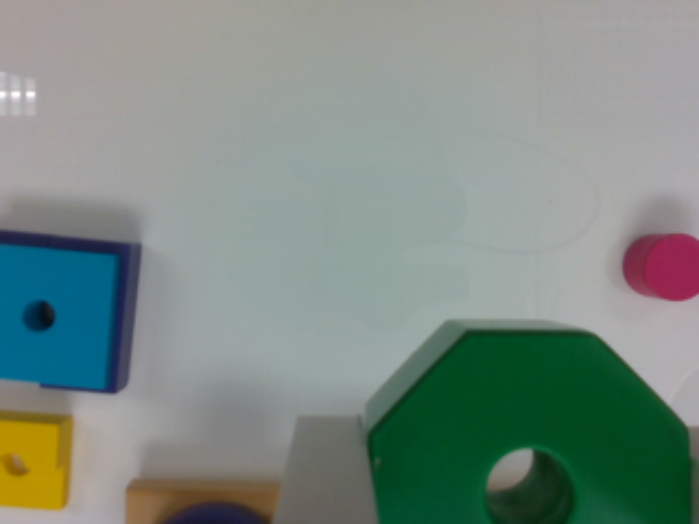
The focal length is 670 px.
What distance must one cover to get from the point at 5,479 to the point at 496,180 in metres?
0.306

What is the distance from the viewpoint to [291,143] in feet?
1.183

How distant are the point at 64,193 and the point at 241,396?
0.145 m

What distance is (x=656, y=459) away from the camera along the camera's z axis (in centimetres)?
11.2

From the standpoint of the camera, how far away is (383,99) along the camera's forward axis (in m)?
0.360

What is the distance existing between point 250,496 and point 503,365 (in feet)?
0.906

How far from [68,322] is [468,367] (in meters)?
0.281

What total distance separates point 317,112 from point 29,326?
18.5 cm

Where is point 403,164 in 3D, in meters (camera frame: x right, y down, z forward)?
(0.028, -0.052, 0.362)

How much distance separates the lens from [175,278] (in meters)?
0.364

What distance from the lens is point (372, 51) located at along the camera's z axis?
0.359 m

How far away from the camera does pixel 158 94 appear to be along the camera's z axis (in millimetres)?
359

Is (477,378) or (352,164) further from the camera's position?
(352,164)

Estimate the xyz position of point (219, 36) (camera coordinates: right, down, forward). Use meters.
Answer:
(-0.070, -0.119, 0.358)

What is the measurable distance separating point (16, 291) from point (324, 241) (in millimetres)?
157

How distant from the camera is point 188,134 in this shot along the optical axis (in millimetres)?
360

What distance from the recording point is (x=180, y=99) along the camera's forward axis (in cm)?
35.9

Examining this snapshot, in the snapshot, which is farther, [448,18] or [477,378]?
[448,18]

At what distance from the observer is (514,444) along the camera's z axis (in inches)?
4.34

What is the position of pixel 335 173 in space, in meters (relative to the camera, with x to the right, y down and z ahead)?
(-0.009, -0.047, 0.362)

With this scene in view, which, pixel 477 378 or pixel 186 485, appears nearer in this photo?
pixel 477 378
